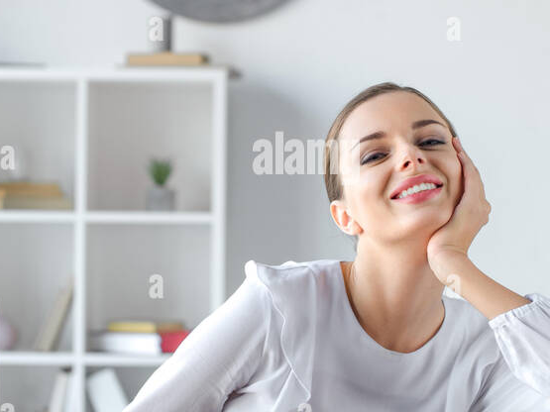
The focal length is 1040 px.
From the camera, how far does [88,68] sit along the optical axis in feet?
9.88

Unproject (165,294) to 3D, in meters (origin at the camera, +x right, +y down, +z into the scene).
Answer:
(-0.33, 0.27, 3.21)

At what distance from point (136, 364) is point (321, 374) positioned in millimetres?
1565

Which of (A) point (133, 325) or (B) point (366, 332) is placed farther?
(A) point (133, 325)

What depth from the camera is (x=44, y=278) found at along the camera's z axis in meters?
3.23

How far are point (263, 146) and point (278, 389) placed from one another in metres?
1.79

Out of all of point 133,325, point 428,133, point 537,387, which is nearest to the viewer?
point 537,387

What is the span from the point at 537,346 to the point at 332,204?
506 mm

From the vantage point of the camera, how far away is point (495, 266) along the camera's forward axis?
3.23 m

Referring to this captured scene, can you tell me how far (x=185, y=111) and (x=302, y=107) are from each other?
0.36m

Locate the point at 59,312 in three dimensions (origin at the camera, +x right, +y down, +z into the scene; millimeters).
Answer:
(-605, 300, 2959)

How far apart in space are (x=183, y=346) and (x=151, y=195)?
1538 mm

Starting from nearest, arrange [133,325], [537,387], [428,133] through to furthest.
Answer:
[537,387] → [428,133] → [133,325]

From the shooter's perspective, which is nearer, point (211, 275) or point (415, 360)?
point (415, 360)

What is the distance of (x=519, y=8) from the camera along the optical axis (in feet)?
10.6

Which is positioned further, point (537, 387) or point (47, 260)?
point (47, 260)

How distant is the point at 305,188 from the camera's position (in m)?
3.25

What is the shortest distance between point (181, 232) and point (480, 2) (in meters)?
1.17

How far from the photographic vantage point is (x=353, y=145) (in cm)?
163

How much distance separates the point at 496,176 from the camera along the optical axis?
3236mm

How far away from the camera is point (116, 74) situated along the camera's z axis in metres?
2.92

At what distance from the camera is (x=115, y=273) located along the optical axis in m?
3.22

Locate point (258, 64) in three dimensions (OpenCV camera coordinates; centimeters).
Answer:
(-5, -44, 324)
